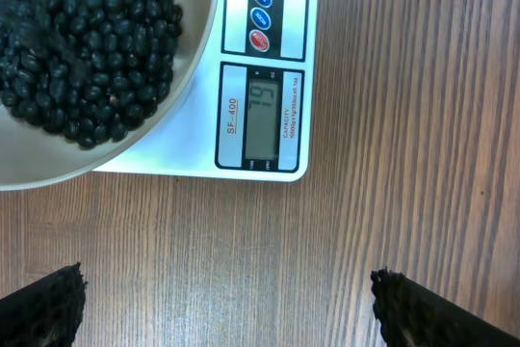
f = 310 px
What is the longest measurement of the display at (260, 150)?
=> 5.1 cm.
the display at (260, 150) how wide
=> 1.9 cm.
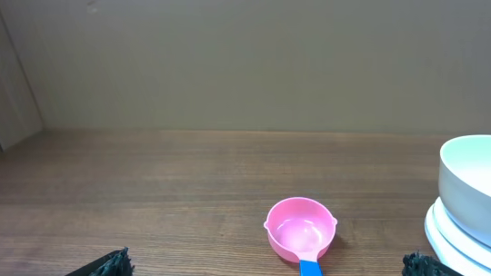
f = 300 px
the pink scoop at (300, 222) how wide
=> 7.5 cm.
